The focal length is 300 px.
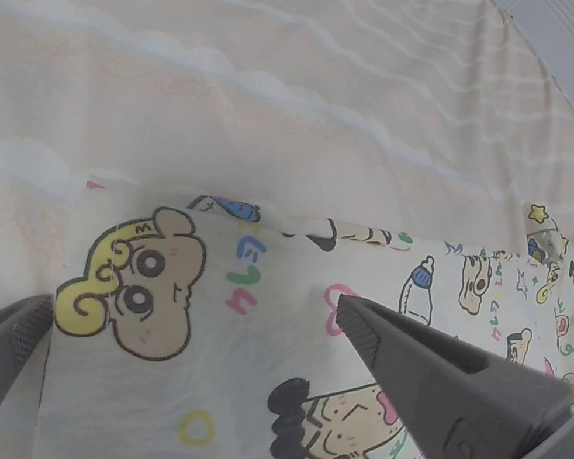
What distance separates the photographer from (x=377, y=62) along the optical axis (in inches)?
9.26

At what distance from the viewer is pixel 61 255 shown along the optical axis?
0.248ft

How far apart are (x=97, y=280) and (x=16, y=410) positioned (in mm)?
48

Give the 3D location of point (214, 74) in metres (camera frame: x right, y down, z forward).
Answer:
(-0.033, -0.074, 0.130)

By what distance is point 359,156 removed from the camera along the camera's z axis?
17.3 cm

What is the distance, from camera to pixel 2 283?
63mm

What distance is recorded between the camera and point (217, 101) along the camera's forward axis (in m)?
0.13

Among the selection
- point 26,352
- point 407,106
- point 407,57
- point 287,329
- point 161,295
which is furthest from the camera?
point 407,57

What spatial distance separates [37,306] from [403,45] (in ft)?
1.22

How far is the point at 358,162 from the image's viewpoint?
171 mm

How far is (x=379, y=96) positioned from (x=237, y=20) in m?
0.12

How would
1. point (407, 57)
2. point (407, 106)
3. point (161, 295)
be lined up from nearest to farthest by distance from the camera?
point (161, 295)
point (407, 106)
point (407, 57)

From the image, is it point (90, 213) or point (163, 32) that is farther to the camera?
point (163, 32)

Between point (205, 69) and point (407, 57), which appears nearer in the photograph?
point (205, 69)

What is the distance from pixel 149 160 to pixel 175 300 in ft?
0.17

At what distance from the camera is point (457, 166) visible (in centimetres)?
24.9

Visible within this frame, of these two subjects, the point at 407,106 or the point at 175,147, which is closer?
the point at 175,147

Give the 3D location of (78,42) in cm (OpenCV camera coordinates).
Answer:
(-8.7, -7.9, 9.2)

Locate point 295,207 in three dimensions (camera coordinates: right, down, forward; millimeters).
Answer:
(4, -9, 134)

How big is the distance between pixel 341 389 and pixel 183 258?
84mm

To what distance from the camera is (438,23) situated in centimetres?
43.9

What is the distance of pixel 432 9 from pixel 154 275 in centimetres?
64.3

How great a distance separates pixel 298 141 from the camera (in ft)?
0.48
